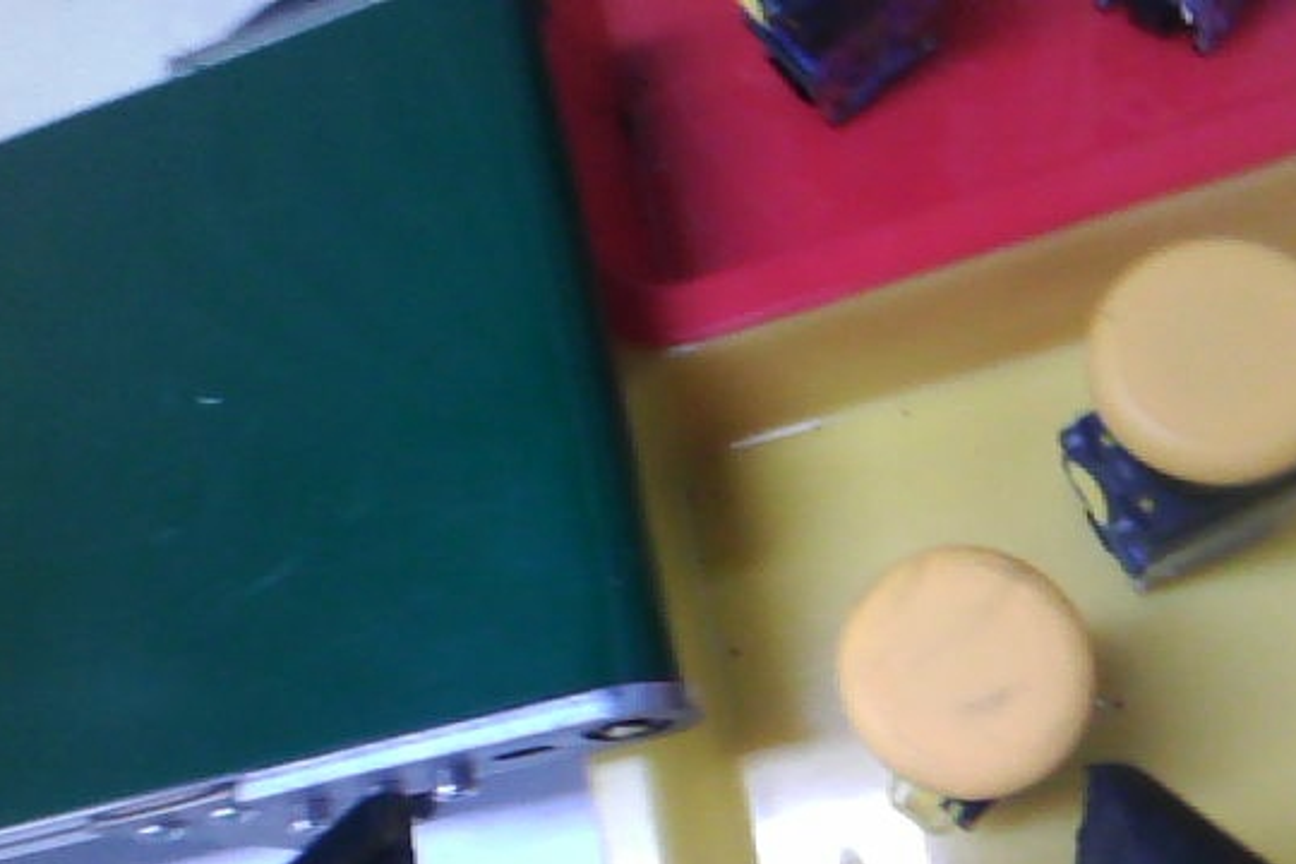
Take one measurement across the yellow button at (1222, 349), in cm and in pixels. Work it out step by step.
Physical size ≈ 3.9 cm
Endpoints: (1222, 238), (1222, 483)
Apparent size = 483 − 238 = 245 px
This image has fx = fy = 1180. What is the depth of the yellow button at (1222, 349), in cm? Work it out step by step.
Distance = focal length × physical size ÷ apparent size = 1180 × 3.9 ÷ 245 = 18.8 cm
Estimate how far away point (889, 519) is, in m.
0.266
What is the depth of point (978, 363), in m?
0.268
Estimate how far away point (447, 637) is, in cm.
20.8
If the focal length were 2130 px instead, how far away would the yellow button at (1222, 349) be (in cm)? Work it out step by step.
Distance = focal length × physical size ÷ apparent size = 2130 × 3.9 ÷ 245 = 33.9 cm
